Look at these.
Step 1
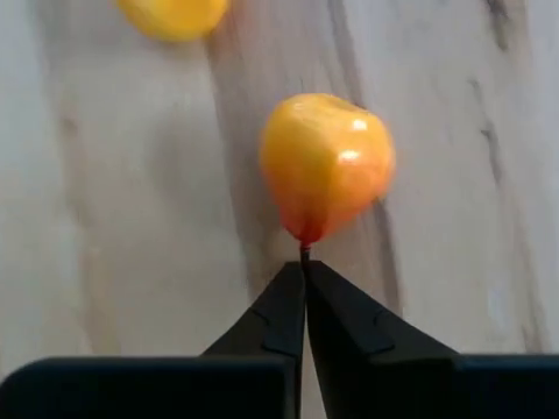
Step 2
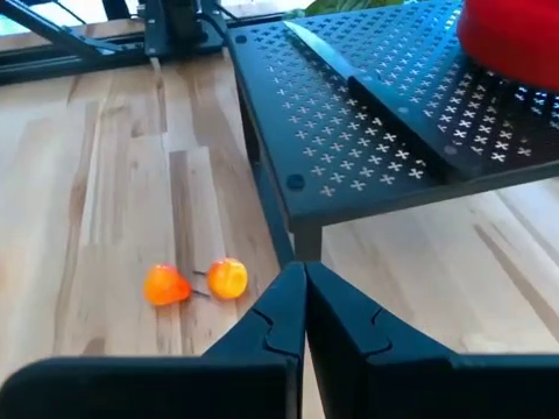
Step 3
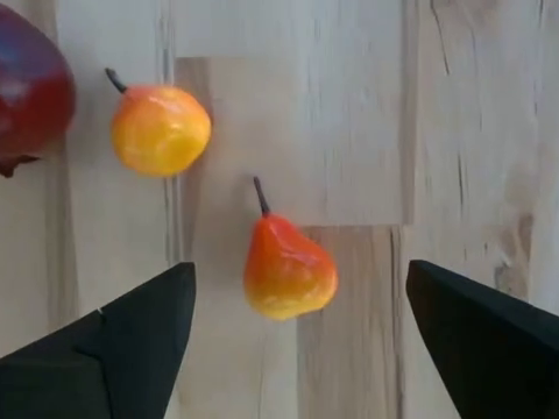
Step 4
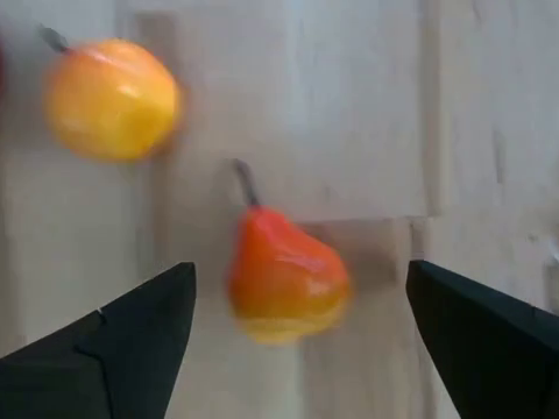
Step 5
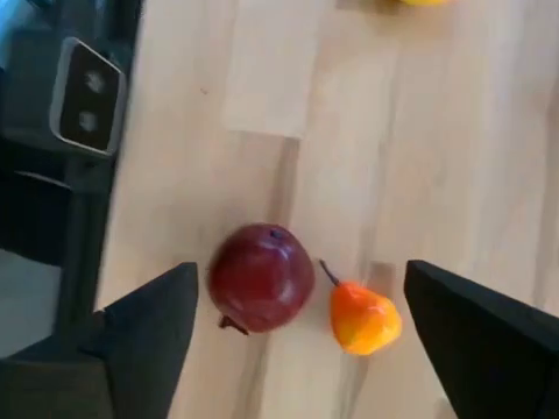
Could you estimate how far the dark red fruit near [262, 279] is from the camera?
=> Depth: 14.9cm.
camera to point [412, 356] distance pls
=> Point [412, 356] sits about 18.9cm away.
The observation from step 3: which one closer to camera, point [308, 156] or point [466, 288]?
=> The closer one is point [466, 288].
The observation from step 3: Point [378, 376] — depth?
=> It's roughly 14.9cm from the lens.
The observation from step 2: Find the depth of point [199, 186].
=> Depth: 38.8cm.
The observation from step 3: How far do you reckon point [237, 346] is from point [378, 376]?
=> Just about 5.7cm.
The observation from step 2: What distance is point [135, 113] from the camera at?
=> Depth: 47.9cm.
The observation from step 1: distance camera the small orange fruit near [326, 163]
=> Roughly 8.8cm from the viewpoint.
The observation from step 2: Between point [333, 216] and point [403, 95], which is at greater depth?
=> I think point [403, 95].
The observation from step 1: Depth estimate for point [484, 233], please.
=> Its depth is about 10.7cm.
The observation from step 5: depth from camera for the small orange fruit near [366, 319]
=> Roughly 16.5cm from the viewpoint.
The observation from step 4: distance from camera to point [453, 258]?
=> I'd say 11.3cm.
